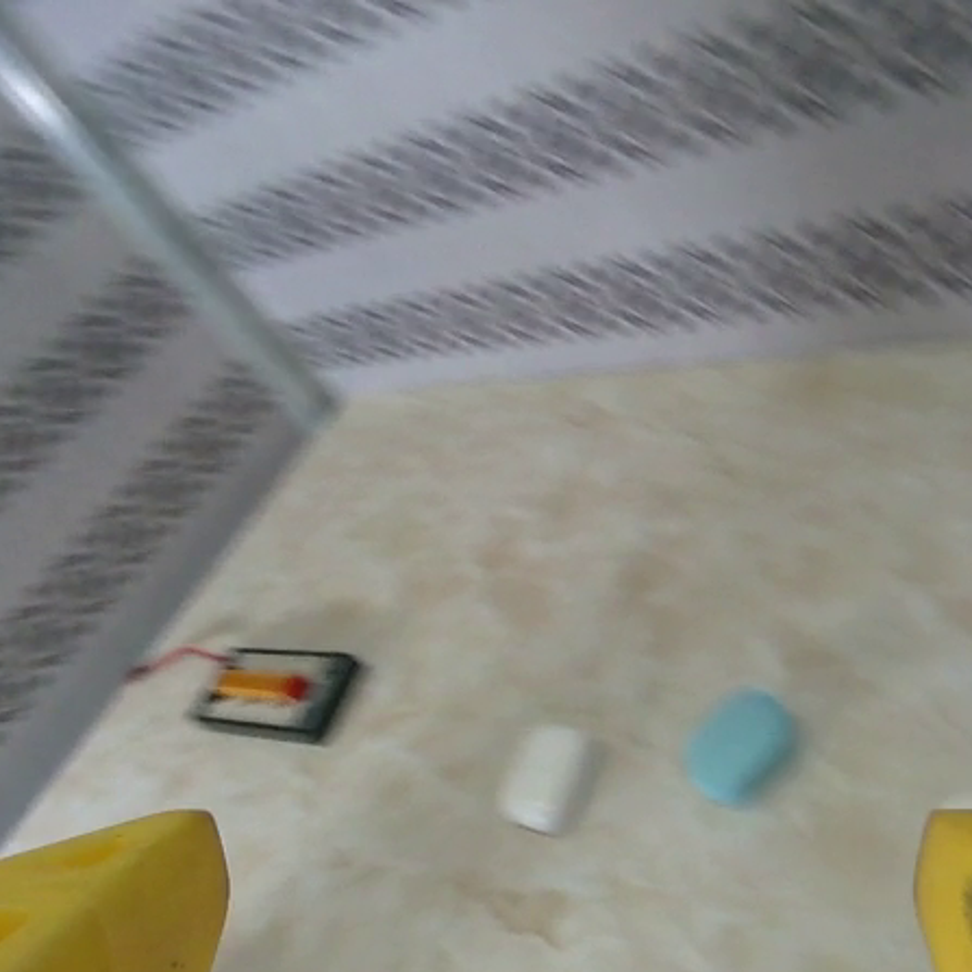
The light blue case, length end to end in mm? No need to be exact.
Roughly 58 mm at its longest.

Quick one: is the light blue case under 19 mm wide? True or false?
False.

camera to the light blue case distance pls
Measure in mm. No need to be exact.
422 mm, roughly.

